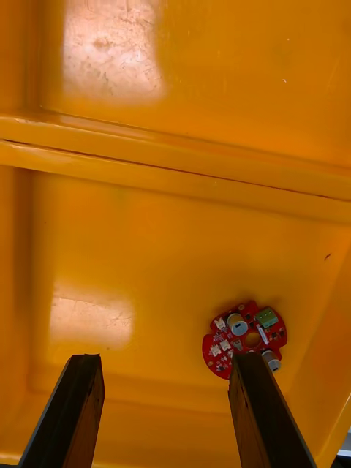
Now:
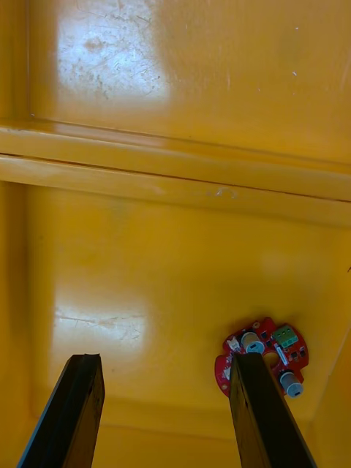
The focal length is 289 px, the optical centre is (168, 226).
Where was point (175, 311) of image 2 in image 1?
[167, 293]
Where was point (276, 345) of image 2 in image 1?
[258, 326]
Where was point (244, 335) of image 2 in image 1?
[230, 316]
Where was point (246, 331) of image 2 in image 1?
[232, 312]
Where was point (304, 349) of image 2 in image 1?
[283, 330]
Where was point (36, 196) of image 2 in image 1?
[42, 183]
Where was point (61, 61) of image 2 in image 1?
[70, 57]
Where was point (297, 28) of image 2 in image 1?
[287, 39]
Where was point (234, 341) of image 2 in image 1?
[220, 321]
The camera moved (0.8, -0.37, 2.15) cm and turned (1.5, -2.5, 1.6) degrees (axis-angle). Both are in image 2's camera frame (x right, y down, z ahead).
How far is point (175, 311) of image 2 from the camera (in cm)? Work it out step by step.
In image 1: (167, 293)
Lens distortion: small
With the camera's turn undone = (167, 293) rotated by (-1.5, 2.5, -1.6) degrees = (182, 301)
Shift in y = 301 − 311 = -10 px
Pixels from centre = 301 − 226 = 75 px
Depth = (focal length × move down − pixels from centre × move ahead) ÷ shift = (289 × (-0.37) − 75 × 2.15) ÷ (-10) = (-106.93 − 161.25) ÷ (-10) = -268.18 ÷ (-10) = 26.8 cm
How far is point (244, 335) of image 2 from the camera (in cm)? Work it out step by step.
In image 1: (230, 316)
Lens distortion: small
With the camera's turn undone = (230, 316) rotated by (-1.5, 2.5, -1.6) degrees = (247, 323)
Shift in y = 323 − 335 = -12 px
Pixels from centre = 323 − 226 = 97 px
Depth = (focal length × move down − pixels from centre × move ahead) ÷ shift = (289 × (-0.37) − 97 × 2.15) ÷ (-12) = (-106.93 − 208.55) ÷ (-12) = -315.48 ÷ (-12) = 26.3 cm
